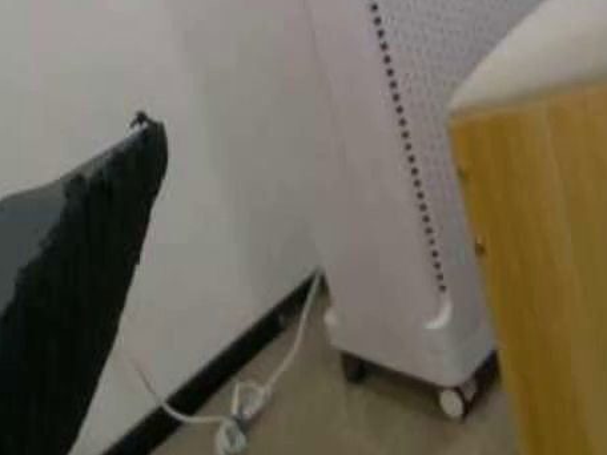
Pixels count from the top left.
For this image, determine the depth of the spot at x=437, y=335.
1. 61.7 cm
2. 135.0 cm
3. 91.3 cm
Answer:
3
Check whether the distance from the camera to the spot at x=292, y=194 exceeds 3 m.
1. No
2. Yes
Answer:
1
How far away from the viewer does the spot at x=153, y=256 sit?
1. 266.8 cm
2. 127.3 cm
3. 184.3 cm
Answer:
2
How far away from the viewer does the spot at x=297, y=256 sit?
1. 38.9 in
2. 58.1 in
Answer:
2
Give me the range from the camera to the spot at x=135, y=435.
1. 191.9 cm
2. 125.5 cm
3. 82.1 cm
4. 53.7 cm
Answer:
2
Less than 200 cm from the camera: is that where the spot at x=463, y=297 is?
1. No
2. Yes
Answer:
2
